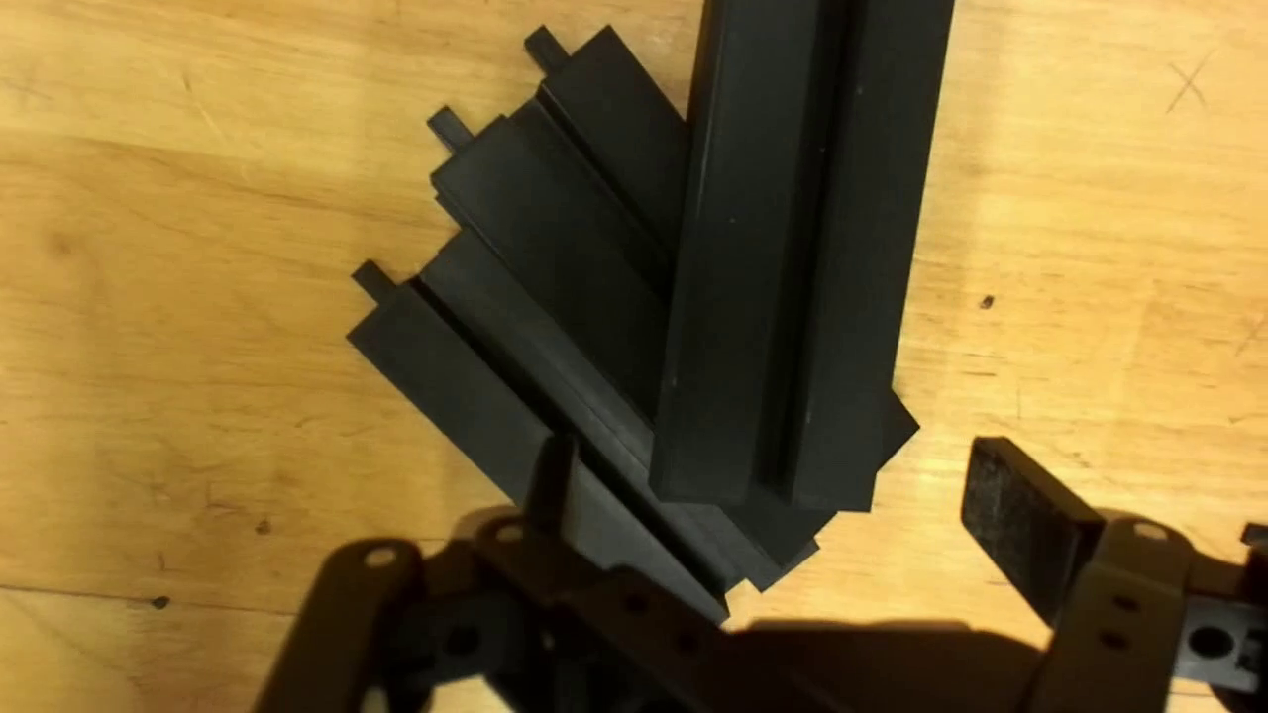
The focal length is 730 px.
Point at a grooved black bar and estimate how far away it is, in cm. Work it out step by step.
Location: (899, 28)
Endpoints: (819, 245), (912, 258)
Size in pixels = √((912 − 819)² + (258 − 245)²) = 94 px
Physical size ≈ 2.5 cm
Depth = focal length × physical size / size in pixels = 730 × 2.5 / 94 = 19.4 cm
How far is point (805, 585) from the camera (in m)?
0.260
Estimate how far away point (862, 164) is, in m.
0.185
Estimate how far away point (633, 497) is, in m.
0.233
